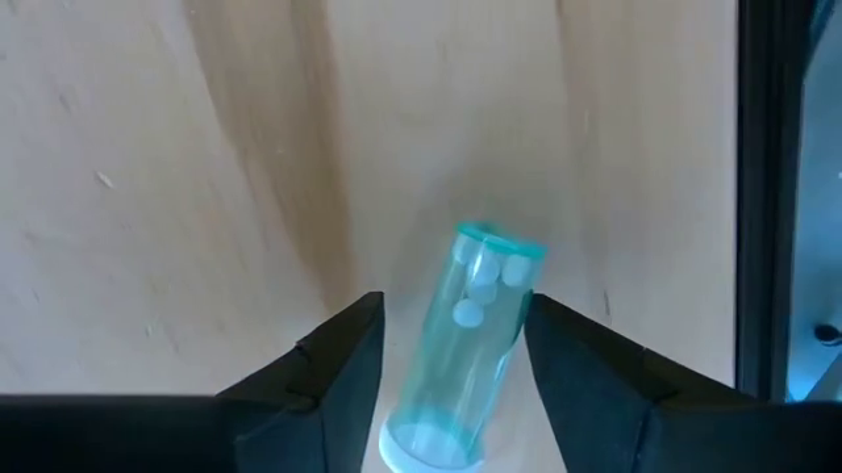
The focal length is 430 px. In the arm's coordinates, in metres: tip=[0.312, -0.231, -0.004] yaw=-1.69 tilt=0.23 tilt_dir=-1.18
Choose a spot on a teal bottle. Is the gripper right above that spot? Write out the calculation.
Teal bottle: at (467, 348)
Spot straight below the gripper: (463, 314)
Error right in the image ≈ -0.003 m
Error up in the image ≈ -0.004 m
Image right, in the arm's axes = (cos(yaw), sin(yaw)) = (cos(-1.69), sin(-1.69)) = (-0.119, -0.993)
Image up, in the arm's axes = (-sin(yaw), cos(yaw)) = (0.993, -0.119)
Move = error right × image right + error up × image up = -0.003 × (-0.119, -0.993) + (-0.004) × (0.993, -0.119) = (-0.004, 0.003) m
New position = tip + move = (0.312, -0.231) + (-0.004, 0.003) = (0.308, -0.228) m
Length of the move = √((-0.004)² + 0.003²) = 0.005 m
Lined up (within 0.02 m)? 0.005 < 0.02, so yes
